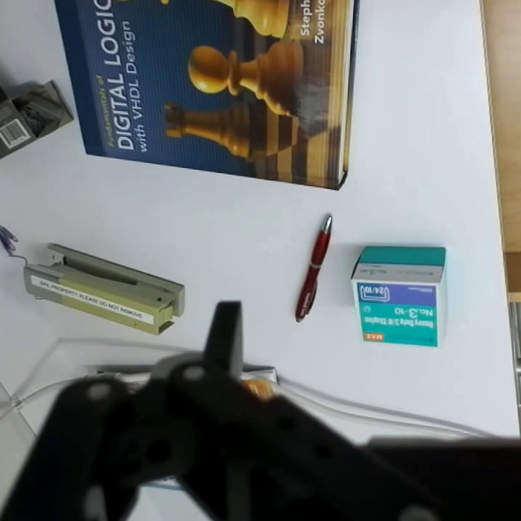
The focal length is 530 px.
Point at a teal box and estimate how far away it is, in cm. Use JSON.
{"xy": [399, 273], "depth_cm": 45.4}
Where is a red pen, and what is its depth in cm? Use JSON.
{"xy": [310, 288], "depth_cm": 54.4}
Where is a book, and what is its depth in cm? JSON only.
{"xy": [213, 78], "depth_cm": 42.3}
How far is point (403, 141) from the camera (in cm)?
44.0
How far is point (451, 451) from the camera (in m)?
0.094
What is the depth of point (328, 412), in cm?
64.1
